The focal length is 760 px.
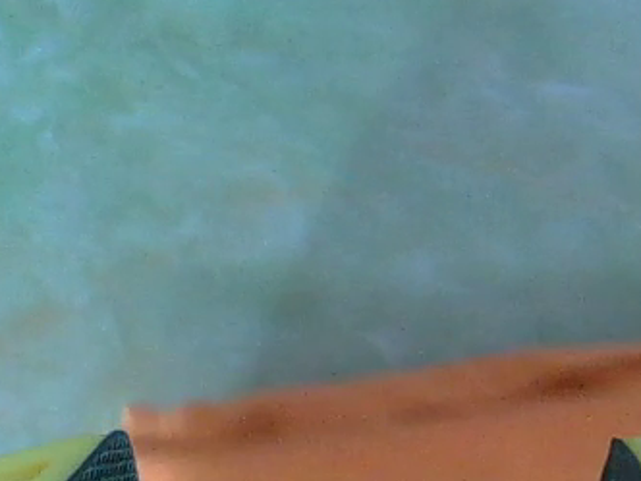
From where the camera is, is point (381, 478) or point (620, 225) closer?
point (381, 478)

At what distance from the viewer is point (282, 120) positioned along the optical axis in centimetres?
20.7

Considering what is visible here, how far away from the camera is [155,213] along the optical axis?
199 millimetres

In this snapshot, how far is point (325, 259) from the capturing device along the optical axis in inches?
8.12

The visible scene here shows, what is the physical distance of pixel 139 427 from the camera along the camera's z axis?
0.636 ft

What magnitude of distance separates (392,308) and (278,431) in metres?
0.044

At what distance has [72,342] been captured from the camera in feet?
0.633

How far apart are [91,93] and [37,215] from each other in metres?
0.034

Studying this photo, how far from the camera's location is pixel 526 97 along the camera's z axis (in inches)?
8.70

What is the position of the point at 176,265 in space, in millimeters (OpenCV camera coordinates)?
(-37, 6, 199)

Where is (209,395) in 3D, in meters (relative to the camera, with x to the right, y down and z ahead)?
(-0.028, 0.039, 0.198)

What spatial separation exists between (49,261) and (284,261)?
0.059m

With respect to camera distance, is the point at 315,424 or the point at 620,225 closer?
the point at 315,424

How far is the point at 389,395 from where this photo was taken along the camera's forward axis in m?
0.198

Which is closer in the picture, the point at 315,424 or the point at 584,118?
the point at 315,424

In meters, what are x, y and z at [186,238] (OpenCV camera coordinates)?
(-0.035, -0.001, 0.200)

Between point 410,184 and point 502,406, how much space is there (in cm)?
6.4

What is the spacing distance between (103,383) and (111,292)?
2.2 centimetres

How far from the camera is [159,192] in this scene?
200mm

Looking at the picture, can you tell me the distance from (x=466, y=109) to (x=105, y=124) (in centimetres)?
10.0

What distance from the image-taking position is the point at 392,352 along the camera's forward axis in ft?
0.681
